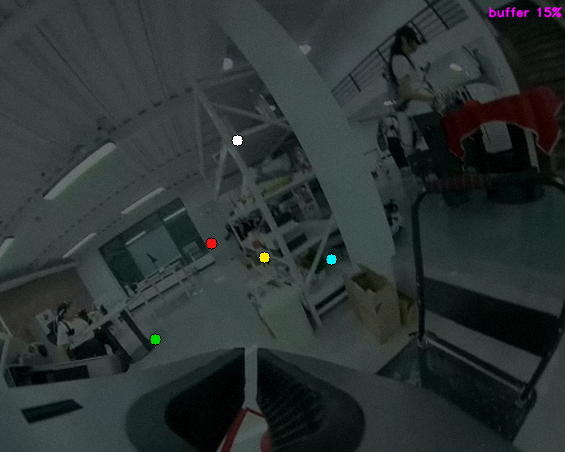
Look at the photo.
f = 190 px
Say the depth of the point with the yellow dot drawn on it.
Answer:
That's 2.56 meters.
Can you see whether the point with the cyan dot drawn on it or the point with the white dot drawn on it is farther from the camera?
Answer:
The point with the cyan dot drawn on it is farther.
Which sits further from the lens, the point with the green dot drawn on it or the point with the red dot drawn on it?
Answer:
The point with the red dot drawn on it is further away.
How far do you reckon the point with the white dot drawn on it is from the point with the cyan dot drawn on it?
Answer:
My estimate is 1.30 meters.
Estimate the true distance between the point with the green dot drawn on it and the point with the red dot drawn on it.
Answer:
Around 3.15 meters.
